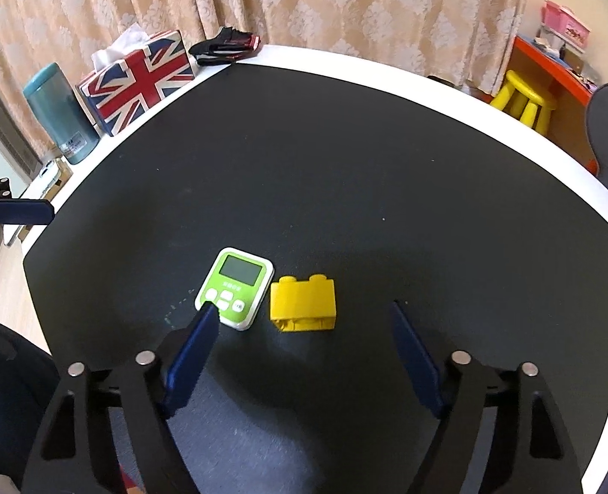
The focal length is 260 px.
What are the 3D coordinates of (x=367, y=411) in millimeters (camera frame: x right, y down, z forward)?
(35, 92, 123)

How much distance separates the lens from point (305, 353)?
0.143m

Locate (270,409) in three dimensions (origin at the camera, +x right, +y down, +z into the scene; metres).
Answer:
(-0.018, 0.092, 0.127)

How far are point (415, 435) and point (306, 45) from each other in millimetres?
1138

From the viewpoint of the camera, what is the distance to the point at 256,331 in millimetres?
151

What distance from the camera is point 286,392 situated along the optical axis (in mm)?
132

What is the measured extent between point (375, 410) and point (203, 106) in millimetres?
355

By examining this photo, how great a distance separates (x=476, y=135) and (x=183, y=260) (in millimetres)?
313

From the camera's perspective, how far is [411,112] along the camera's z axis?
9.71 inches

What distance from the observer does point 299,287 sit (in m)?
0.130

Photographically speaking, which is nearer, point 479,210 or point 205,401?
point 205,401

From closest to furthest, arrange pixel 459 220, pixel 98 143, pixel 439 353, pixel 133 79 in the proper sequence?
pixel 439 353, pixel 459 220, pixel 133 79, pixel 98 143

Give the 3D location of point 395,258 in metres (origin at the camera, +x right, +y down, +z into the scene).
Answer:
(0.060, 0.008, 0.167)

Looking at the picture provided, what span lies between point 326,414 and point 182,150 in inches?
10.41

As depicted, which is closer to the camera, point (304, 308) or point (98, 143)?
point (304, 308)

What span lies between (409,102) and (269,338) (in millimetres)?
288

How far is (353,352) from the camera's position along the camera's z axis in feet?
0.463

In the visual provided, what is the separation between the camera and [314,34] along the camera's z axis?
2.495 feet

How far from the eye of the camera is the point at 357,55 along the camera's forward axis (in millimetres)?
825

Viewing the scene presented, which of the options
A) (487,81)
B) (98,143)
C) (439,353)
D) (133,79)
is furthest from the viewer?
(487,81)

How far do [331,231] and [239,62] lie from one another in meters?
0.364

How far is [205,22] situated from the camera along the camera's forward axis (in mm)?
635
